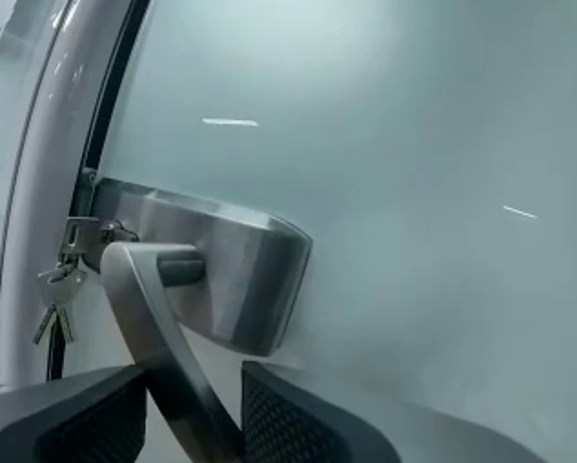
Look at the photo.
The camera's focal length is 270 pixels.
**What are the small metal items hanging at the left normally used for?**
Locking and unlocking

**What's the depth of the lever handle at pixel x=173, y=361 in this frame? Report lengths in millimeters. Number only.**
86

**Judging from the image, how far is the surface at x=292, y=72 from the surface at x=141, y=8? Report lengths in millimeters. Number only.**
139

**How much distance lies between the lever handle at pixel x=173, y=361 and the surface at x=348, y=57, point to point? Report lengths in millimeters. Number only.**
146

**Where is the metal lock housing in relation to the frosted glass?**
The metal lock housing is on the frosted glass, at its left edge.

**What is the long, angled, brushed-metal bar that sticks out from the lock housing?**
A door handle

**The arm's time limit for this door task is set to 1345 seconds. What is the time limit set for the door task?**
1345 seconds

